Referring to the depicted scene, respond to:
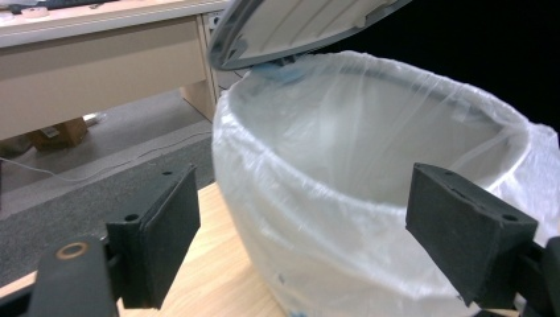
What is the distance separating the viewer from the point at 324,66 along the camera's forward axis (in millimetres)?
299

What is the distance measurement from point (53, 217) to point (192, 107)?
3.445 feet

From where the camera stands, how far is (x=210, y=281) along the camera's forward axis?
14.37 inches

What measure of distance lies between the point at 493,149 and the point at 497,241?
0.624ft

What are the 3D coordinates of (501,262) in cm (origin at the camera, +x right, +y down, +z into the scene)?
(4.9, 2.3, 6.3)

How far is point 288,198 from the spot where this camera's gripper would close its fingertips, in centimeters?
4.9

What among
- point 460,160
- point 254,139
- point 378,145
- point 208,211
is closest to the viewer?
point 254,139

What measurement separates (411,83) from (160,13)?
1.36 metres

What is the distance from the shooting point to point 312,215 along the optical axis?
154 millimetres

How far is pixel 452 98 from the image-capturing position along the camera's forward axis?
250 millimetres

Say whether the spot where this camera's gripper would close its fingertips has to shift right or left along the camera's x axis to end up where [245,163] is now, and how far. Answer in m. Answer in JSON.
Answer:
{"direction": "left", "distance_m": 0.032}

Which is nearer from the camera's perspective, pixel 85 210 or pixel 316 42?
pixel 316 42

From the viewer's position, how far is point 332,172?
0.32 meters

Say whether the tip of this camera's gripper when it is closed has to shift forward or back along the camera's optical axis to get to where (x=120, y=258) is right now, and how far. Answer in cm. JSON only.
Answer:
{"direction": "back", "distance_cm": 5.1}

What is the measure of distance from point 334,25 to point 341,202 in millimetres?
194

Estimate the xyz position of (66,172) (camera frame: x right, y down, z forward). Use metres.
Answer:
(-1.124, 0.072, 1.497)

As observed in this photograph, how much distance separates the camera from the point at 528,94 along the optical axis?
1.338ft

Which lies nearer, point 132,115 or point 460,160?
point 460,160

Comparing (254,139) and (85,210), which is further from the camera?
(85,210)

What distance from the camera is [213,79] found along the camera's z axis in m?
1.68

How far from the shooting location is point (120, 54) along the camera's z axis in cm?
130.7

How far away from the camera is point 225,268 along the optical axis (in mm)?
380

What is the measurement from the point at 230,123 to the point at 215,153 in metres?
0.03

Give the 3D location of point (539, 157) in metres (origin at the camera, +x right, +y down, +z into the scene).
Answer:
(0.159, -0.001, 0.174)

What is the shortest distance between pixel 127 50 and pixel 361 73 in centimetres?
134.2

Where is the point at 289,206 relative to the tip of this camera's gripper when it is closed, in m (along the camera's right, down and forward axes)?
(-0.004, 0.019, 0.046)

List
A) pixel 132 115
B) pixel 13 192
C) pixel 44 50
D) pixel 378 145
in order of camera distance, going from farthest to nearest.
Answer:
1. pixel 132 115
2. pixel 13 192
3. pixel 44 50
4. pixel 378 145
